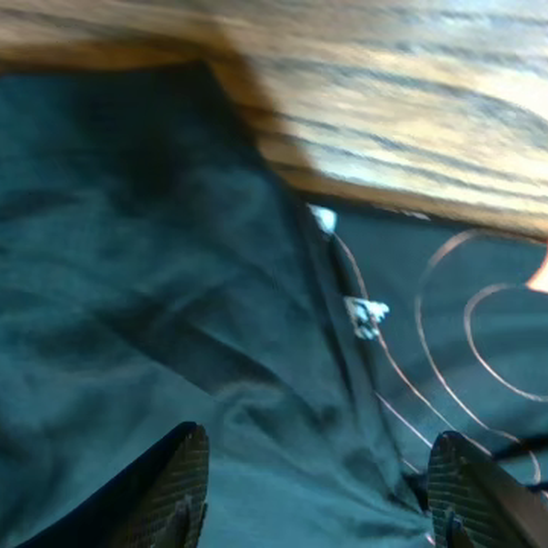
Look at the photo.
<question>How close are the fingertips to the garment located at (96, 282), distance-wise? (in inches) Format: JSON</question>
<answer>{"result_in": 3}</answer>
